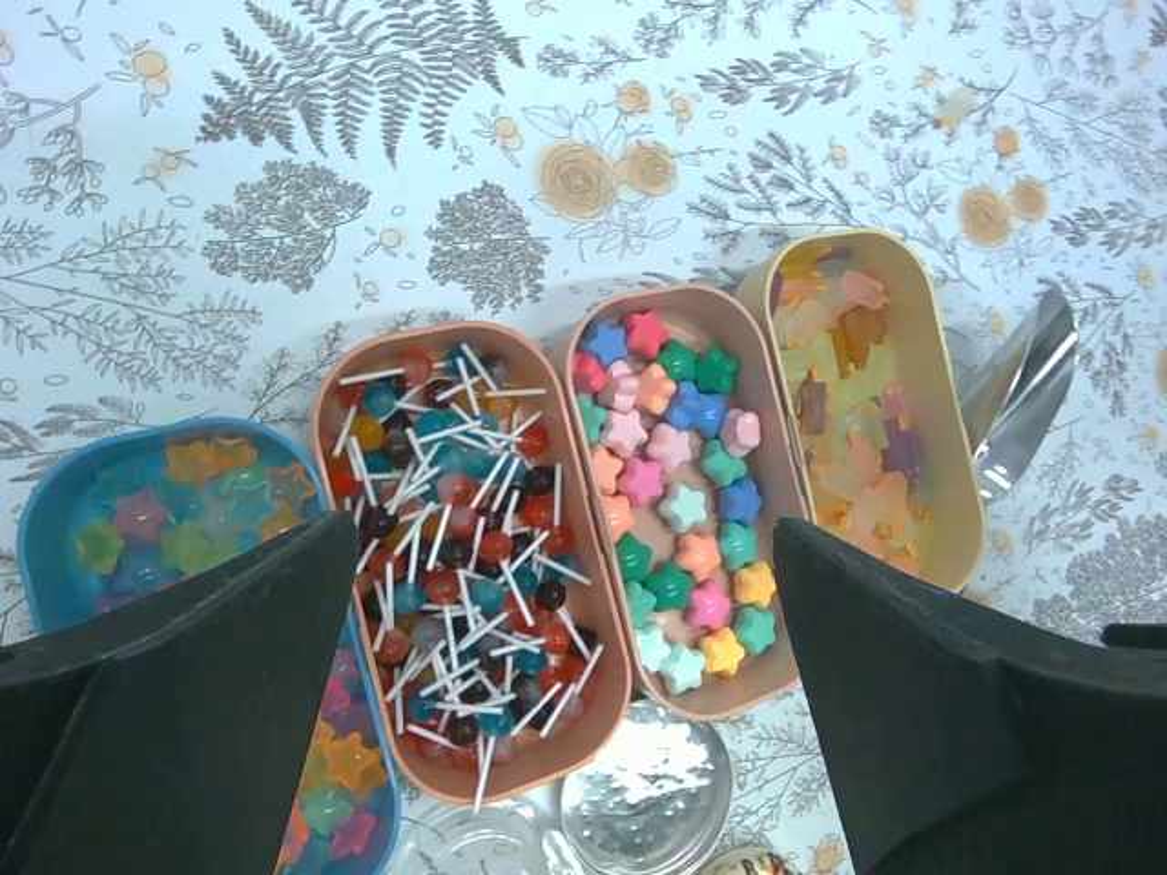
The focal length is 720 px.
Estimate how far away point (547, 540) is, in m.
0.322
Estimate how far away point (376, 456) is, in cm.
29.8
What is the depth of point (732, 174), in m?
0.384
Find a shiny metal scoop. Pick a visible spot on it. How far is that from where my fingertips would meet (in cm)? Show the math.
Where the fingertips would meet: at (562, 530), depth ~ 14.9 cm
Shiny metal scoop: at (1014, 396), depth ~ 37.0 cm
Ahead = object depth - fingertip depth = 37.0 - 14.9 = 22.1 cm
Right of the fingertips ~ 23.4 cm
Down from the fingertips ~ -4.3 cm
Total distance = sqrt(ahead**2 + right**2 + down**2) = sqrt(22.1**2 + 23.4**2 + (-4.3)**2) = 32.5 cm
